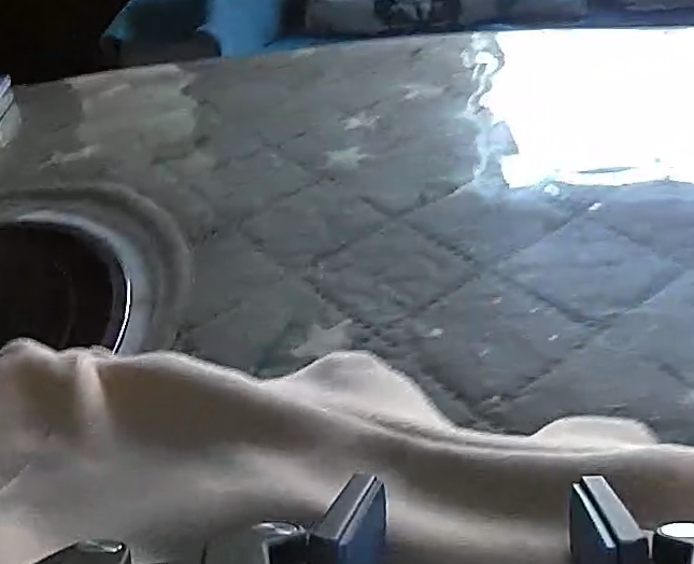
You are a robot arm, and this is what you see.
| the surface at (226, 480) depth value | 19.6 cm |
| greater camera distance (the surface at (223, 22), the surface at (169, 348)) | the surface at (223, 22) |
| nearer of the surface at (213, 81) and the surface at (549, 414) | the surface at (549, 414) |
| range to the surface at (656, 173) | 34.1 cm |
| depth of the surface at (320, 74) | 51.4 cm |
